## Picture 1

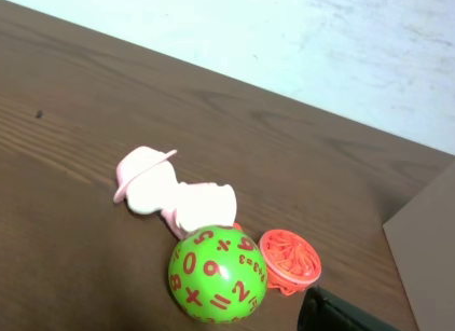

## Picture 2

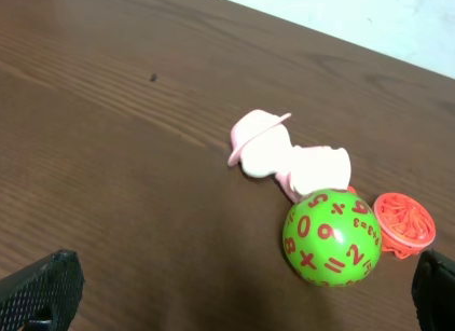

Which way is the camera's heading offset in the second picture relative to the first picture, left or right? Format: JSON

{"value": "left"}

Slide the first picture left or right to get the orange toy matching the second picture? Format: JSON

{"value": "right"}

